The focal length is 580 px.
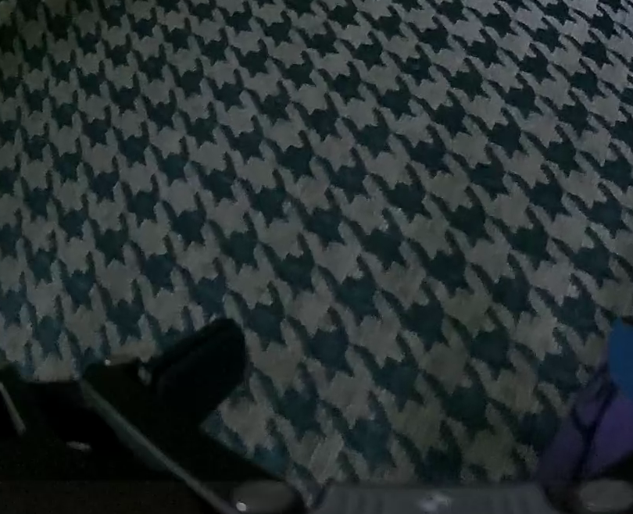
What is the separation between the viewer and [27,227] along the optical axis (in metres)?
0.229

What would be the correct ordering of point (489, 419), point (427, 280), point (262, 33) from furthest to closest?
point (262, 33)
point (427, 280)
point (489, 419)

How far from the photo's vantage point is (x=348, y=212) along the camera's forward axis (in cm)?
21.7

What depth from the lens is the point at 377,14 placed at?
26.7cm

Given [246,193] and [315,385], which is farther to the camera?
[246,193]

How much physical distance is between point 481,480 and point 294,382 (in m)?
0.066

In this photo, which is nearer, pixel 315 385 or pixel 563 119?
pixel 315 385

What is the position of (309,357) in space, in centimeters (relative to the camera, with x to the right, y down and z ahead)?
(-0.3, 3.3, 19.1)

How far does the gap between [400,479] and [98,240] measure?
5.67 inches

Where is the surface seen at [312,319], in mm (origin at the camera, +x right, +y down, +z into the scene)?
(-2, 21, 198)

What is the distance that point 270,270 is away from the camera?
8.23 inches

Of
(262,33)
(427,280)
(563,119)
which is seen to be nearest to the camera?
(427,280)

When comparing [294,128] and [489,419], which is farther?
[294,128]

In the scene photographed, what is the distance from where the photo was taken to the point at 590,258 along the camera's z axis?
0.193m

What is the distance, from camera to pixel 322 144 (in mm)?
234

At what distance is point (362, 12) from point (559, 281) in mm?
164

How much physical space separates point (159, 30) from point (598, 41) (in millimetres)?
223

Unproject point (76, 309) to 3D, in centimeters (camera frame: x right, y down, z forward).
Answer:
(-9.1, 2.1, 20.7)

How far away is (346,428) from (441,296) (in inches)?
2.19

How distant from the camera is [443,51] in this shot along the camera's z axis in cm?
24.9

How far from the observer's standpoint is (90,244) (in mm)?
222

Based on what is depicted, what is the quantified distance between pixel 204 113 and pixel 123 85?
5.1 cm

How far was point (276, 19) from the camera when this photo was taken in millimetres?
275
